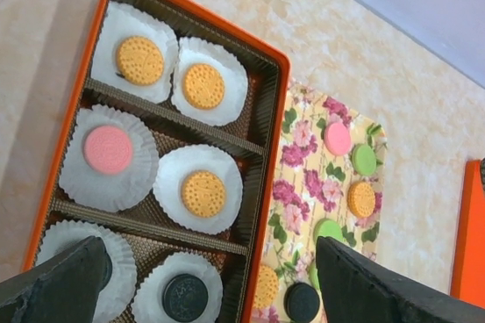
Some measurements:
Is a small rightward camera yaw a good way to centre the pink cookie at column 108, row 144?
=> No.
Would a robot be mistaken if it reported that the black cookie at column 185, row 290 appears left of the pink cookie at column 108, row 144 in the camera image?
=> Yes.
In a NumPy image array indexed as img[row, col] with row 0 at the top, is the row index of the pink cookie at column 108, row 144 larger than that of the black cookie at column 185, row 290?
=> No.
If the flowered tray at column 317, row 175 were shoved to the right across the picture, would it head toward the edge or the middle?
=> The edge.
